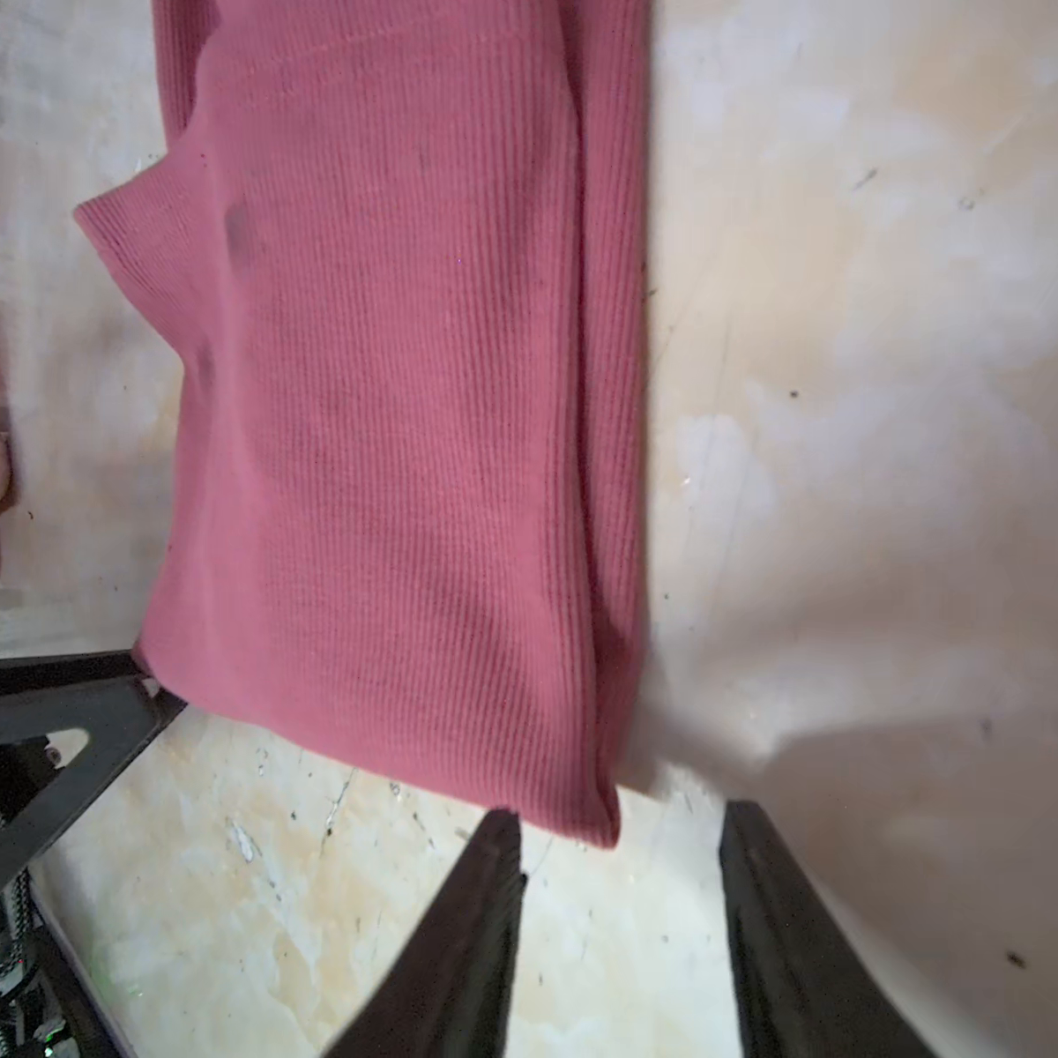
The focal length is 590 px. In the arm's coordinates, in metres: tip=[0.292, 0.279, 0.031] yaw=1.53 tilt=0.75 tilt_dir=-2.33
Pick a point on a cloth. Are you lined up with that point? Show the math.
Cloth: at (376, 244)
Where the gripper would land if lowered vertically: (675, 811)
Gap right in the image ~ -0.054 m
Gap up in the image ~ 0.103 m
Image right, in the arm's axes = (cos(yaw), sin(yaw)) = (cos(1.53), sin(1.53)) = (0.041, 0.999)
Image up, in the arm's axes = (-sin(yaw), cos(yaw)) = (-0.999, 0.041)
Move = gap right * image right + gap up * image up = -0.054 * (0.041, 0.999) + 0.103 * (-0.999, 0.041) = (-0.105, -0.050) m
Target = tip + move = (0.292, 0.279) + (-0.105, -0.050) = (0.187, 0.229) m
Length of the move = sqrt((-0.105)**2 + (-0.050)**2) = 0.116 m
Lined up (within 0.02 m)? 0.116 >= 0.02, so no
